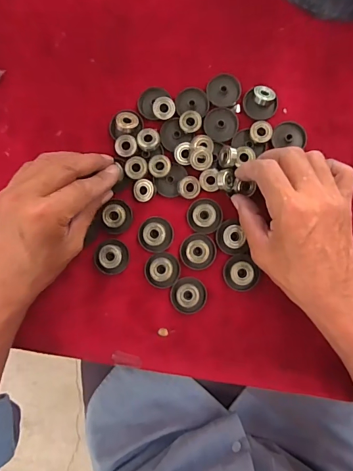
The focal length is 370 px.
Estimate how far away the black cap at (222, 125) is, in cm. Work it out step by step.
Opposite edges: (220, 107), (220, 143)
Physical size ≈ 3.5 cm
Apparent size = 143 - 107 = 36 px
Depth = focal length × physical size / apparent size = 370 × 3.5 / 36 = 36.0 cm
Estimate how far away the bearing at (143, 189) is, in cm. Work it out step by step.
Opposite edges: (143, 178), (143, 203)
Physical size ≈ 2.4 cm
Apparent size = 203 - 178 = 25 px
Depth = focal length × physical size / apparent size = 370 × 2.4 / 25 = 35.5 cm
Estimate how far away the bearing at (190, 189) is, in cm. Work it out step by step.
Opposite edges: (189, 175), (189, 199)
Physical size ≈ 2.3 cm
Apparent size = 199 - 175 = 24 px
Depth = focal length × physical size / apparent size = 370 × 2.3 / 24 = 35.5 cm
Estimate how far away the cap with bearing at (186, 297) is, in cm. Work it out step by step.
Opposite edges: (188, 277), (188, 314)
Physical size ≈ 3.4 cm
Apparent size = 314 - 277 = 37 px
Depth = focal length × physical size / apparent size = 370 × 3.4 / 37 = 34.0 cm
